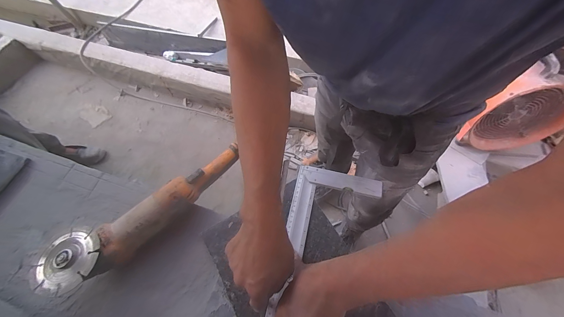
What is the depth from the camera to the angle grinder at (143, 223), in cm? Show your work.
Edges: (34, 267), (238, 156)
True size across the view ≈ 43.9 cm
Size in pixels = √((238 - 34)² + (267 - 156)²) = 232 px
Focal length ≈ 250 px
Depth = focal length × true size / size in pixels = 250 × 43.9 / 232 = 47.3 cm
